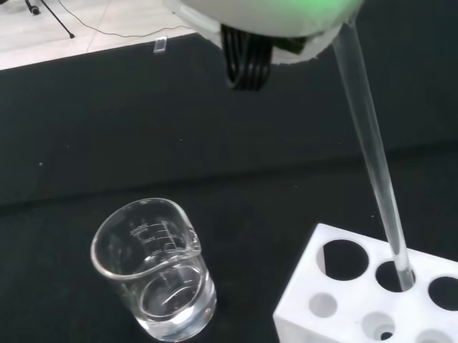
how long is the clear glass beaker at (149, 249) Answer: Approximately 11.4cm
